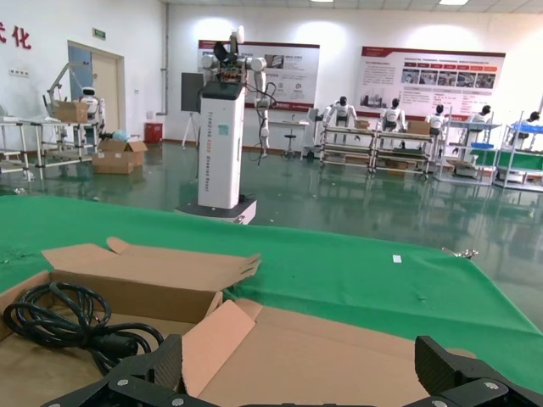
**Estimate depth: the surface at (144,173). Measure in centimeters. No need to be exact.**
Around 482cm

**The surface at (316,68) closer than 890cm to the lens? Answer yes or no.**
Yes

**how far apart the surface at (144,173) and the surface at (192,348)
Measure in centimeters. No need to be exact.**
Around 488cm

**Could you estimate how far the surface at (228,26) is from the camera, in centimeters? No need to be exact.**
Around 641cm

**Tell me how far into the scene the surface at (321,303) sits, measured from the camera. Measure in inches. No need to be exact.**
Around 20in

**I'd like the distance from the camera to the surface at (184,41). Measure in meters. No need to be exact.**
Around 6.65m

